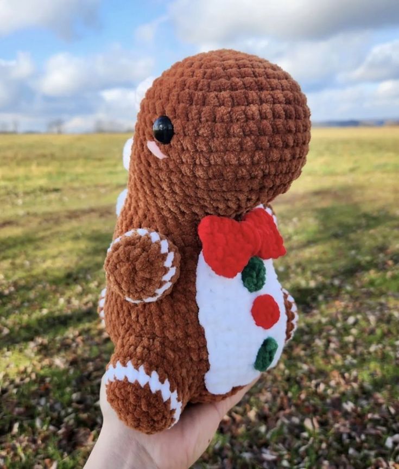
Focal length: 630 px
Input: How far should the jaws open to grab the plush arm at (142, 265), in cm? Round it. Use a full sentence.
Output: A gripper closing on the plush arm at (142, 265) needs an opening of about 5 centimeters.
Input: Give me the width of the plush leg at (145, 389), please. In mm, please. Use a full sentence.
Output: A gripper closing on the plush leg at (145, 389) needs an opening of about 52 millimeters.
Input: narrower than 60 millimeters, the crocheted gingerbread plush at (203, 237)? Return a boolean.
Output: false
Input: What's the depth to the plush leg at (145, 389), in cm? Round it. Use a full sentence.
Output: The plush leg at (145, 389) is at a depth of 45 centimeters.
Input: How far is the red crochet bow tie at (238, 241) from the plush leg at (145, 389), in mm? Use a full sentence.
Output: The straight-line distance between the red crochet bow tie at (238, 241) and the plush leg at (145, 389) is 128 millimeters.
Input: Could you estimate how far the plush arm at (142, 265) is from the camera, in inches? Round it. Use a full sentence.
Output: Looking through the camera, the plush arm at (142, 265) is about 18 inches away.
